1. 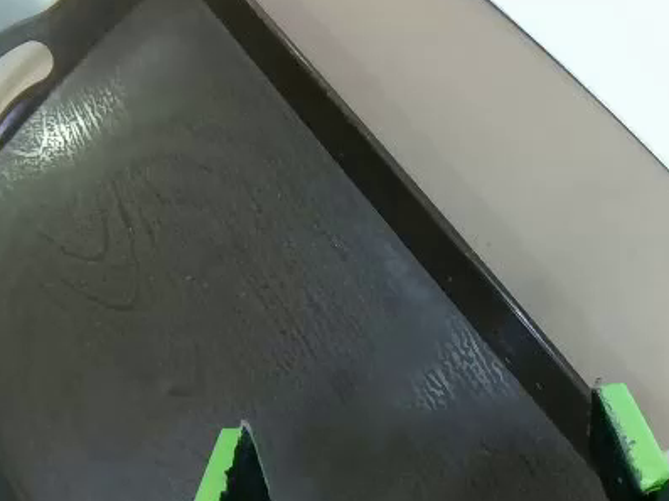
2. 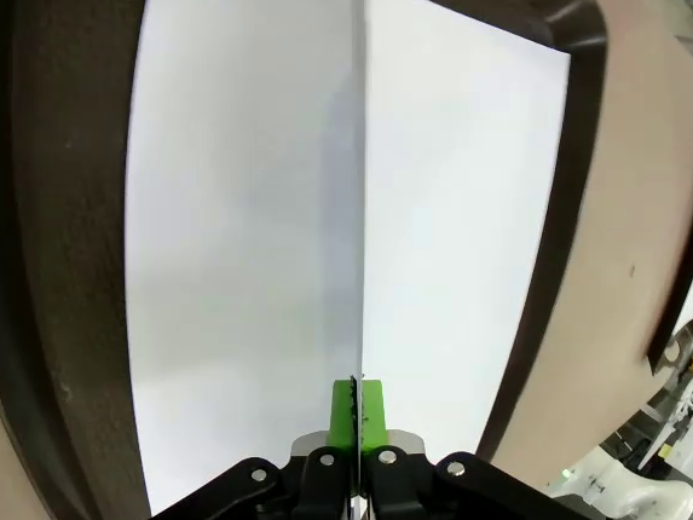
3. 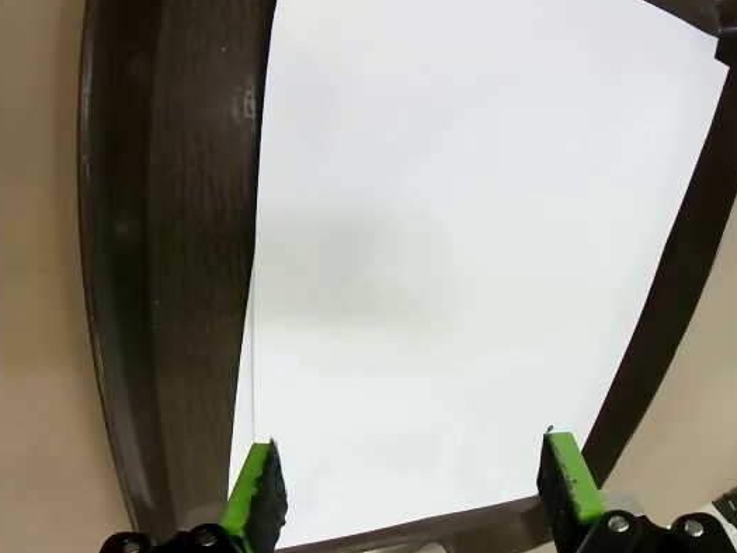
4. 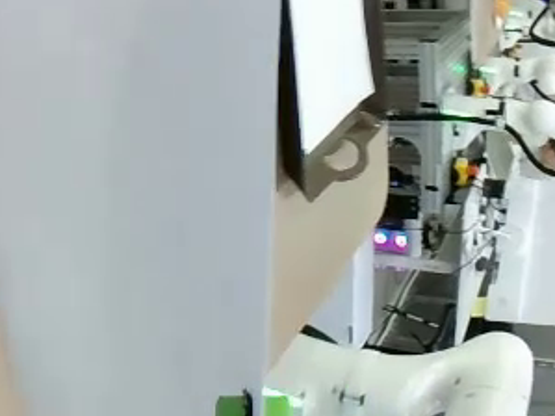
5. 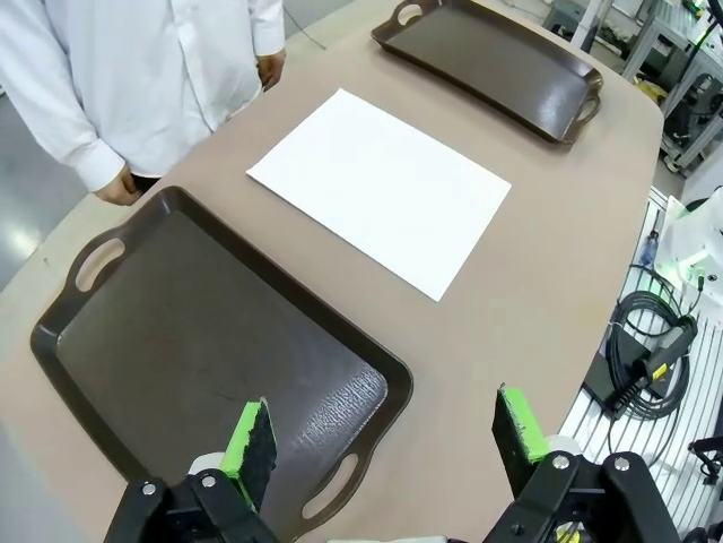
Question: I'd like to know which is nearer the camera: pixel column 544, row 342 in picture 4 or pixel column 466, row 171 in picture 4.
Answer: pixel column 466, row 171 in picture 4

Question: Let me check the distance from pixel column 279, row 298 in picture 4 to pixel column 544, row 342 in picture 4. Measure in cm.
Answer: 522.1 cm

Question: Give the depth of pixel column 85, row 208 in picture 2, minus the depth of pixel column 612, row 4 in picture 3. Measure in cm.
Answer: -4.2 cm

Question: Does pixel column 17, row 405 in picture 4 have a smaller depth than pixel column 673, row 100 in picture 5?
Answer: yes

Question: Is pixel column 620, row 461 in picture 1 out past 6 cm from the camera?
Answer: yes

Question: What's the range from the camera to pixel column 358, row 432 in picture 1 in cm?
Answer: 24.1 cm

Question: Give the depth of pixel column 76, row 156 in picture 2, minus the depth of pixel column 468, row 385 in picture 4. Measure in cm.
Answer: -74.3 cm

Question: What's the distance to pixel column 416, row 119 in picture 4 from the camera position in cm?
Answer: 223.5 cm

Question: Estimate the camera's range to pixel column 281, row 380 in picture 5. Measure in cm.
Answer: 41.3 cm

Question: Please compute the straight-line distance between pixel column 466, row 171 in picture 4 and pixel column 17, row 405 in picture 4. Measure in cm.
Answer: 229.9 cm

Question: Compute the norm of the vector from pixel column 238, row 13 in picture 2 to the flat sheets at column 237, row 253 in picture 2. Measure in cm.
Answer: 8.5 cm

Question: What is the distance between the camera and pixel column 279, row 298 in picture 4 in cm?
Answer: 66.7 cm

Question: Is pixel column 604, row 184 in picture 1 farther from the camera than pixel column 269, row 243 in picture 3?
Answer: yes

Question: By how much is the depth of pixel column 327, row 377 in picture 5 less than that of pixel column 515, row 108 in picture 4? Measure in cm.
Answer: 193.5 cm

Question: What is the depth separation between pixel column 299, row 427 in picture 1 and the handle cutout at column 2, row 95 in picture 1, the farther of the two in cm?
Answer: 6.5 cm

